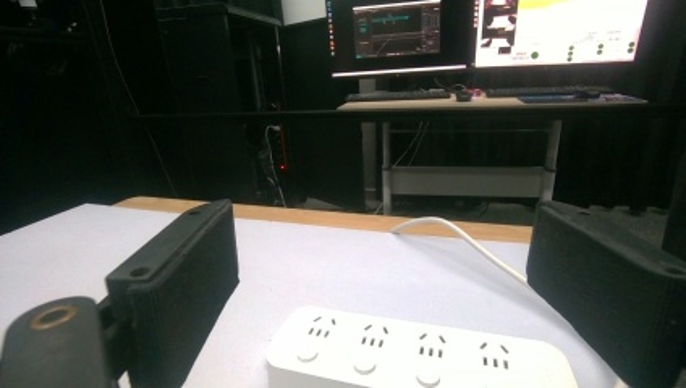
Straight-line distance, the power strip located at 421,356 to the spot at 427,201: 2.11 m.
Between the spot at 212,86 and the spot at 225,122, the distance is 0.38 m.
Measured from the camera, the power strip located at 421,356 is 0.24 m away.
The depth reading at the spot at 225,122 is 1.35 m.
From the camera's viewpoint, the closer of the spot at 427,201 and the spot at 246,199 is the spot at 246,199.
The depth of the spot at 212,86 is 1.61 m.
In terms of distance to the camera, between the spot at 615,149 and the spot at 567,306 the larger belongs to the spot at 615,149.
